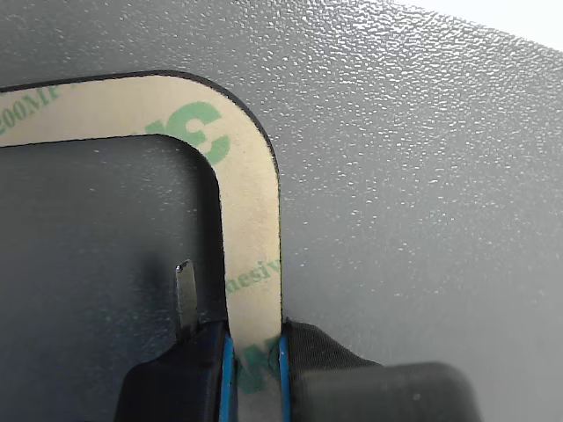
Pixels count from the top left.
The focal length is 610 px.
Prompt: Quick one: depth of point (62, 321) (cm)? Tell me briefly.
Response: Approximately 13.2 cm.

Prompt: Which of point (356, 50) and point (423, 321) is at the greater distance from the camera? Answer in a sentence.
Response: Point (423, 321) is more distant.

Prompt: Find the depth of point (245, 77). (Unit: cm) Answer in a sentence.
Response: The camera is 11.2 cm from point (245, 77).

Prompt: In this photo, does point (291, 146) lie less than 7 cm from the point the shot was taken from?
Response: No.

